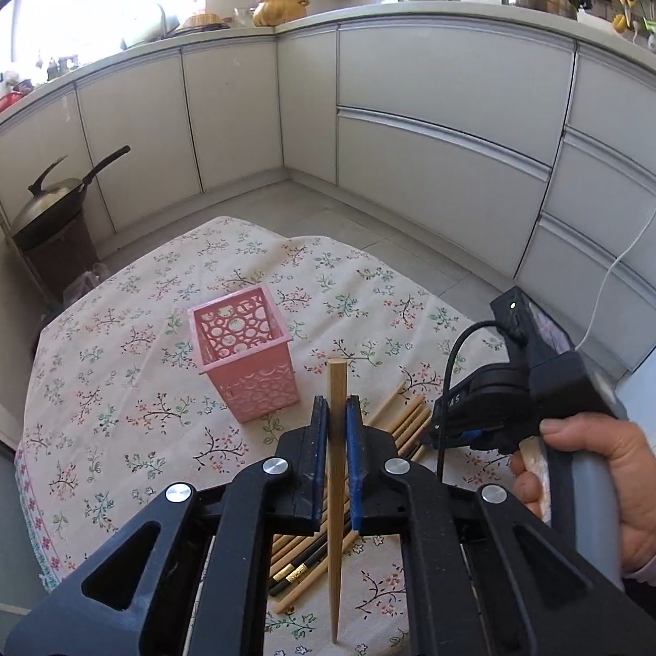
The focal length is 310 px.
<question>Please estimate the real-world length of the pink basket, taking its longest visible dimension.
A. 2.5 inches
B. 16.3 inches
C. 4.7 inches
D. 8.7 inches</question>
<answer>C. 4.7 inches</answer>
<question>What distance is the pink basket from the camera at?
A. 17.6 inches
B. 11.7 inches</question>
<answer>B. 11.7 inches</answer>
